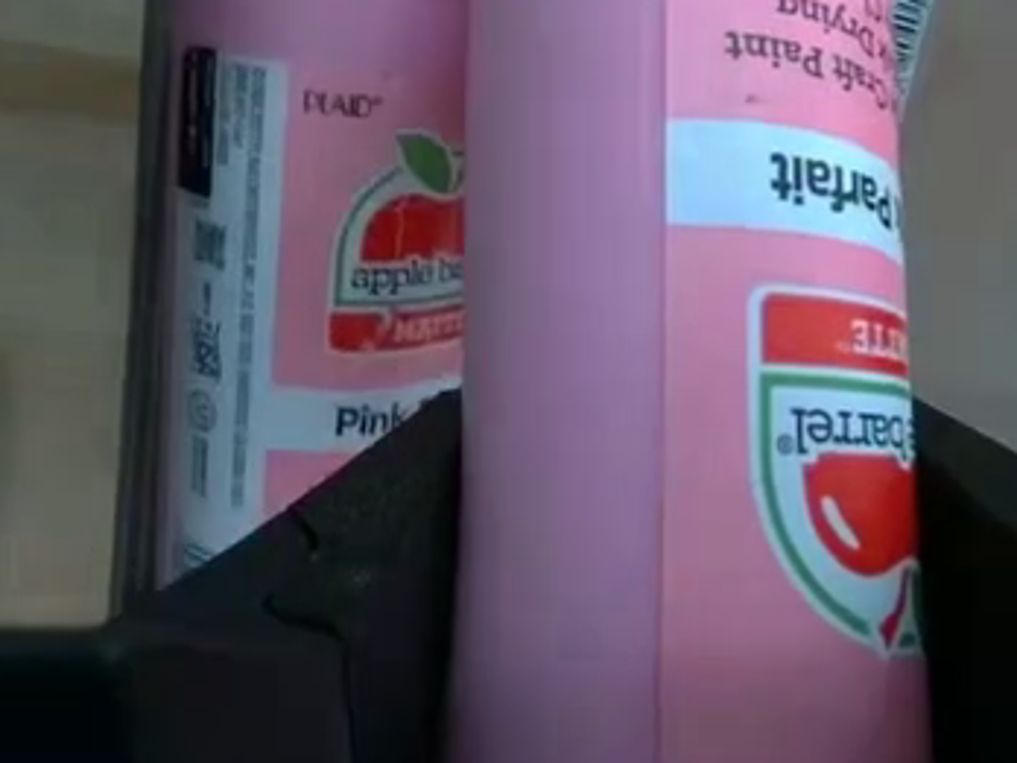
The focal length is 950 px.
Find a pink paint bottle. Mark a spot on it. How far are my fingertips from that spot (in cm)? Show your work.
Where the fingertips would meet: pixel (654, 426), depth: about 11.0 cm
Pink paint bottle: pixel (676, 252), depth: about 7.9 cm
Ahead = object depth - fingertip depth = 7.9 - 11.0 = -3.1 cm
Right of the fingertips: about -0.1 cm
Down from the fingertips: about -2.0 cm
Total distance = sqrt(ahead^2 + right^2 + down^2) = sqrt((-3.1)^2 + (-0.1)^2 + (-2.0)^2) = 3.7 cm
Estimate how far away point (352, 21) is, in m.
0.126
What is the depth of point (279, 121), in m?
0.127
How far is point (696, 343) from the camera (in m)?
0.078
